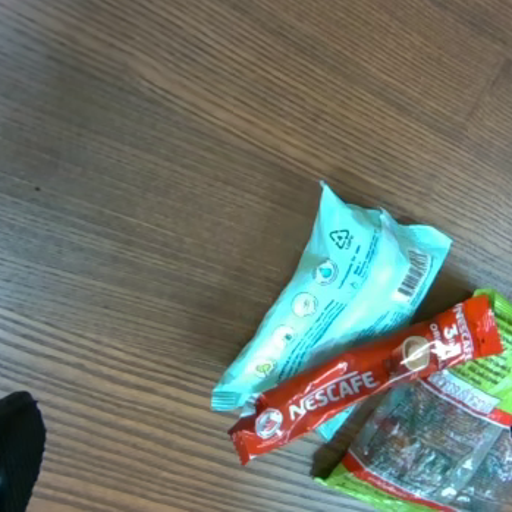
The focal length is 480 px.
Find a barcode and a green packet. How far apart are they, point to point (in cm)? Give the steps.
Barcode: pixel (418, 269), depth ~ 24.1 cm
Green packet: pixel (429, 461), depth ~ 28.9 cm
Offset in the image plane ~ 12.1 cm
Depth offset = 28.9 - 24.1 = 4.8 cm
Total distance = sqrt(offset in the image plane**2 + depth offset**2) = sqrt(12.1**2 + 4.8**2) = 13.0 cm
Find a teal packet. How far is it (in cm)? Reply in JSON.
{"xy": [373, 260], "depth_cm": 22.6}
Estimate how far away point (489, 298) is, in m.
0.256
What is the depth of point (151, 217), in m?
0.229
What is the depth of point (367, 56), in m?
0.230
